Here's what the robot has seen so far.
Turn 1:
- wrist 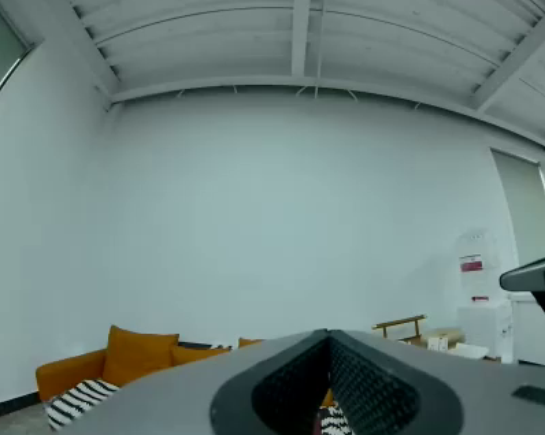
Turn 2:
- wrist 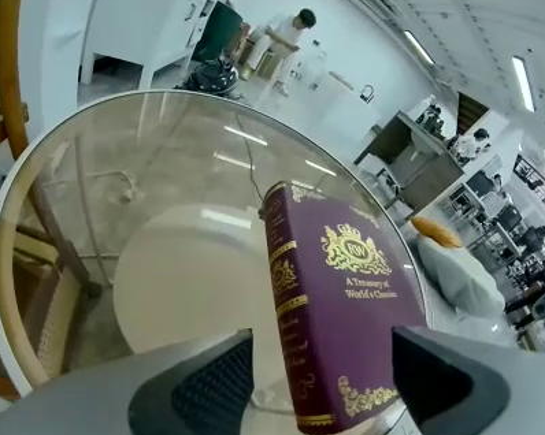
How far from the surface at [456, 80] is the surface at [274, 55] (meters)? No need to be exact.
4.9 m
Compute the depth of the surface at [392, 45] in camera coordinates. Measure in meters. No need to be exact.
4.2 m
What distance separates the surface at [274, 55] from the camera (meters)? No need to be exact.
2.7 m
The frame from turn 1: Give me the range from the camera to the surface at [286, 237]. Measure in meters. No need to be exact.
1.4 m
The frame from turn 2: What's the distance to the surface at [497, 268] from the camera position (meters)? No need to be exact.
2.4 m
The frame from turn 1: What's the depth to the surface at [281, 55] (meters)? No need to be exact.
1.7 m
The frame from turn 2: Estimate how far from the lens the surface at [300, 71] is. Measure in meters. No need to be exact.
5.1 m
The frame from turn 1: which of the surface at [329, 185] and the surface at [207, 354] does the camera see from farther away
the surface at [329, 185]
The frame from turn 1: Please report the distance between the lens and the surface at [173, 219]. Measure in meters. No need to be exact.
1.6 m
